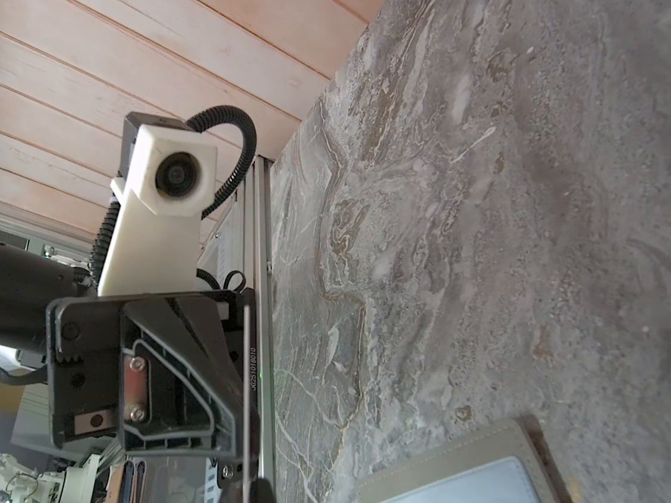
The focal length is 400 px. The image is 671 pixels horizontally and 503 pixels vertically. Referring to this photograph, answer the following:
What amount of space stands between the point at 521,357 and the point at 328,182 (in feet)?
0.801

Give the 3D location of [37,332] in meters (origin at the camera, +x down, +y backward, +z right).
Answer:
(0.043, -0.194, -0.170)

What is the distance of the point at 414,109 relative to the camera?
0.327m

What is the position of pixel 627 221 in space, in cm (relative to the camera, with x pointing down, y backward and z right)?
(-1.0, -19.3, 11.2)

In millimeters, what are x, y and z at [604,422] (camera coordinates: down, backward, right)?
(61, -174, 97)

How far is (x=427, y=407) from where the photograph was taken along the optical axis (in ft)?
0.764

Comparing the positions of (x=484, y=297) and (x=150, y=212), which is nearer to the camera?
(x=150, y=212)

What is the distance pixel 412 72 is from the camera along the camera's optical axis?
0.344 m

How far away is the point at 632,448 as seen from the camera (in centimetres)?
16.5

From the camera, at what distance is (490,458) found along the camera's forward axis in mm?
194

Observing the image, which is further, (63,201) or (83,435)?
(63,201)

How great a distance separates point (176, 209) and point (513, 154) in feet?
0.597

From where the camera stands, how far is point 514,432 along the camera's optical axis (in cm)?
18.9

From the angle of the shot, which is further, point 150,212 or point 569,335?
point 569,335

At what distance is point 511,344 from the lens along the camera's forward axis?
0.210m

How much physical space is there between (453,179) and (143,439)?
0.738 feet

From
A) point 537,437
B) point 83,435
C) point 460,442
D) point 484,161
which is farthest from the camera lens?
point 484,161

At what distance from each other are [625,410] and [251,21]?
0.472 metres

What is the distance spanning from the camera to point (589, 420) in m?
0.177

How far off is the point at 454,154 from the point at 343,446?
192 mm

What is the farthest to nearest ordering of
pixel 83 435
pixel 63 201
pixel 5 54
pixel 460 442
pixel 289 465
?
pixel 63 201
pixel 5 54
pixel 289 465
pixel 460 442
pixel 83 435

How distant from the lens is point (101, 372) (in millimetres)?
159

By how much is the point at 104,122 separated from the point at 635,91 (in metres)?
0.552
